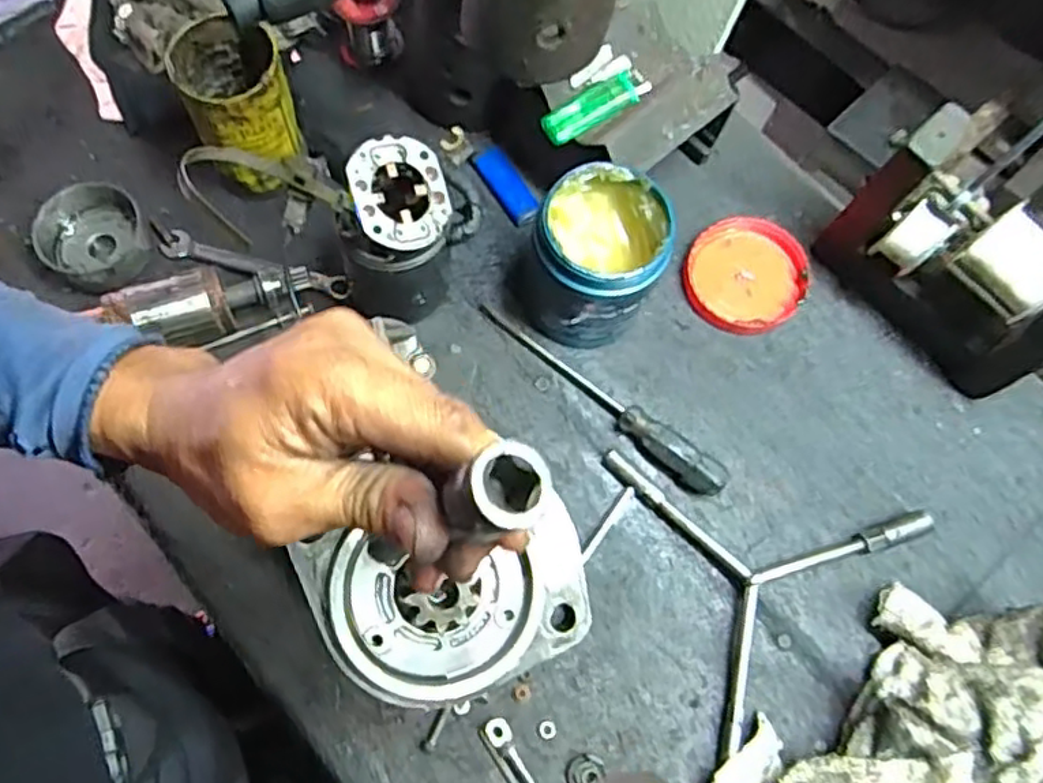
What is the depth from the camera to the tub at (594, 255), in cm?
53.9
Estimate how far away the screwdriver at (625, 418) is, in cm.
55.3
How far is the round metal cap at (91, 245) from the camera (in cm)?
58.4
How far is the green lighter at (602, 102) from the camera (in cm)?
54.2
